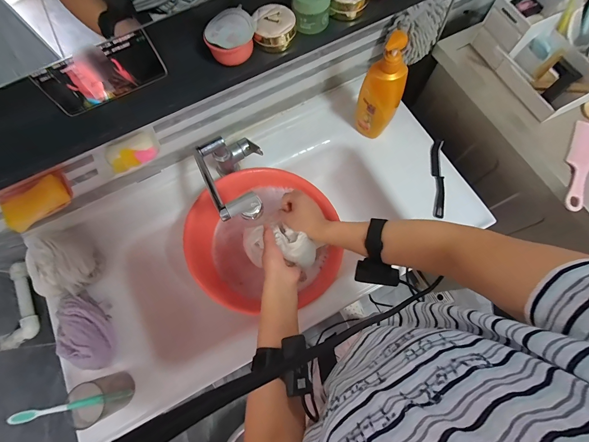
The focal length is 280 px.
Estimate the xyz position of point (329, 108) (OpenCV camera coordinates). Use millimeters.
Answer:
(96, -309, 758)

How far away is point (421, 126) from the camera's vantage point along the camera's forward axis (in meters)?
0.737

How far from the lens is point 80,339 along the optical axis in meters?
0.572

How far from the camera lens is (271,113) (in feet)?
2.379

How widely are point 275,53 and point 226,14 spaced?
3.67 inches

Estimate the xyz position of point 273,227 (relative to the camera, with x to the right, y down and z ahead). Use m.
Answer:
(-0.040, 0.013, 0.542)

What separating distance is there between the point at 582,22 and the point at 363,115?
45.0 cm

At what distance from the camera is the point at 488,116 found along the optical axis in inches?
24.96

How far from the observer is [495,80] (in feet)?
2.066

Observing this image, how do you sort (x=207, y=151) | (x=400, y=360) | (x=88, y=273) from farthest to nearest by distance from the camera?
(x=88, y=273)
(x=207, y=151)
(x=400, y=360)

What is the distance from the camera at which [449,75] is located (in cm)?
67.6

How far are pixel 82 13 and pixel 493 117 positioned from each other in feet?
3.158

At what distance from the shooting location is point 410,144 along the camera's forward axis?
2.406 feet

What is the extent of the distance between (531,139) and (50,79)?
0.871 metres

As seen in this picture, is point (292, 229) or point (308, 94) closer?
point (292, 229)

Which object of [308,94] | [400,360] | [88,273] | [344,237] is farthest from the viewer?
[308,94]

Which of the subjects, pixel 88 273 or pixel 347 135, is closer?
pixel 88 273

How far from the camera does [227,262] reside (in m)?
0.729

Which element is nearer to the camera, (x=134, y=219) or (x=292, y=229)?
(x=292, y=229)

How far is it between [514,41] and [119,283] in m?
1.025

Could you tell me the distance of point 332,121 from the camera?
30.07 inches

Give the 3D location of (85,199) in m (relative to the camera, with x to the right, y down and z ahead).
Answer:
(-0.505, -0.052, 0.671)

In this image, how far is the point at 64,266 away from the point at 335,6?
75.2 centimetres
